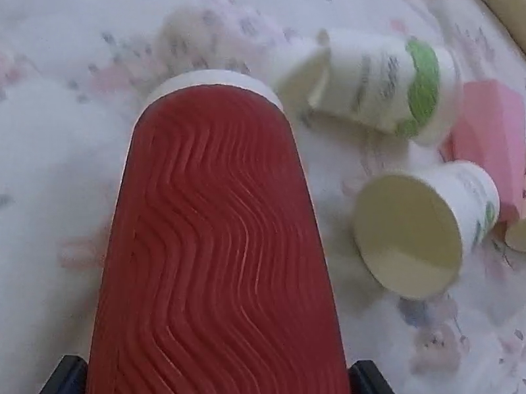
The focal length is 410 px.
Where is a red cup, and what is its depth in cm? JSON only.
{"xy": [220, 387], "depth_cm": 8.8}
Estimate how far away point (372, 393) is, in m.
0.094
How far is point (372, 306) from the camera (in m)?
0.223
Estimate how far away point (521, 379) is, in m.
0.238
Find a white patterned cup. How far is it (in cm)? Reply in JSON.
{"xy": [417, 223], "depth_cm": 18.5}
